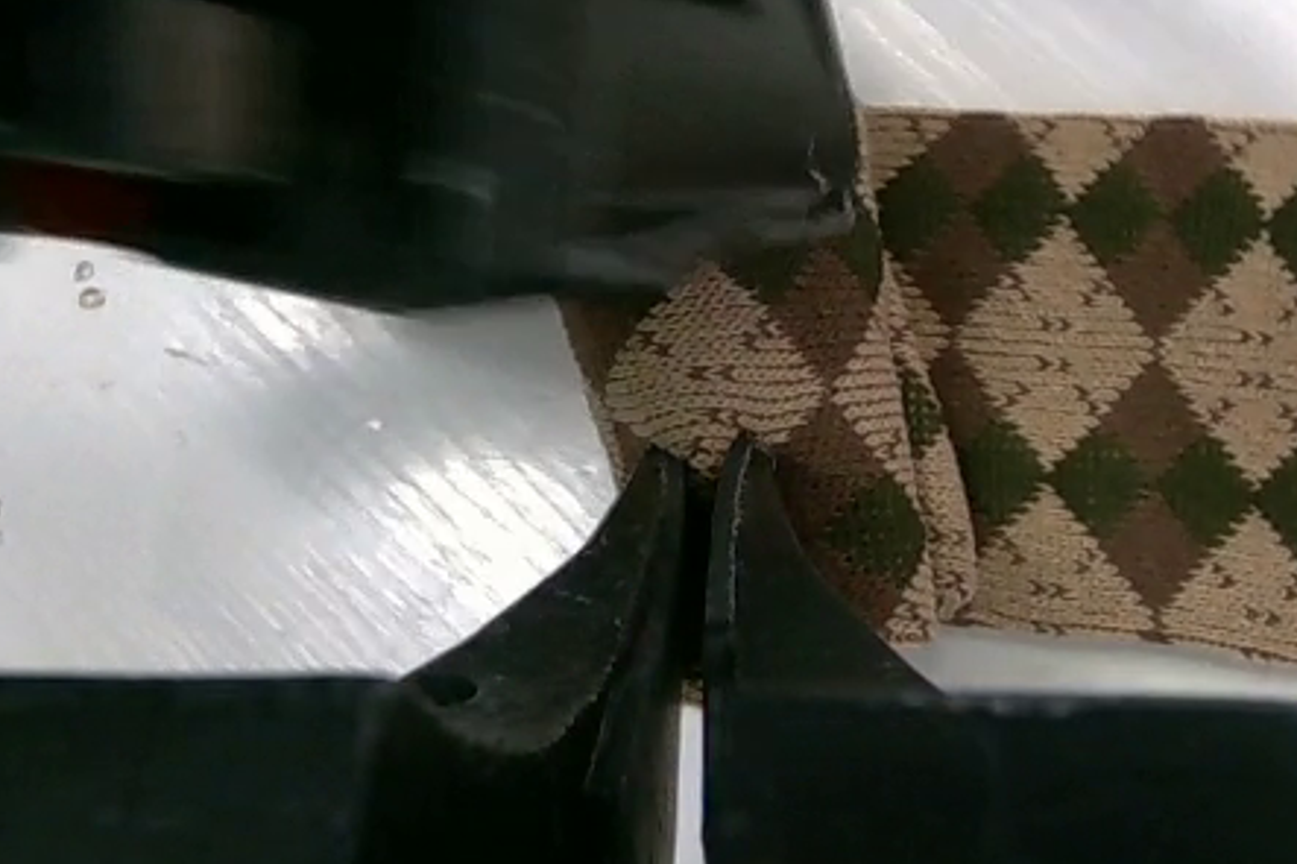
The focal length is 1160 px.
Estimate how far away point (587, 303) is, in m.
0.137
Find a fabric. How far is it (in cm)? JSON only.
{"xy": [1257, 388], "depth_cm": 16.2}
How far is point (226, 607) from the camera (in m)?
0.187
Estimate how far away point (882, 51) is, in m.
0.184
